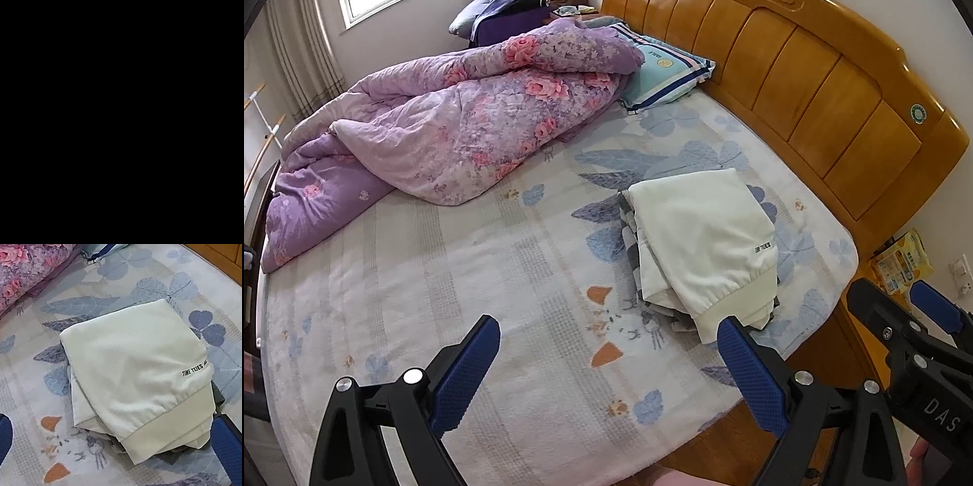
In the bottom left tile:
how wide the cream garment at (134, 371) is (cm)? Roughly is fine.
Something like 32 centimeters.

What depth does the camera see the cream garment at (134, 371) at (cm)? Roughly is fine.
Depth: 53 centimeters.

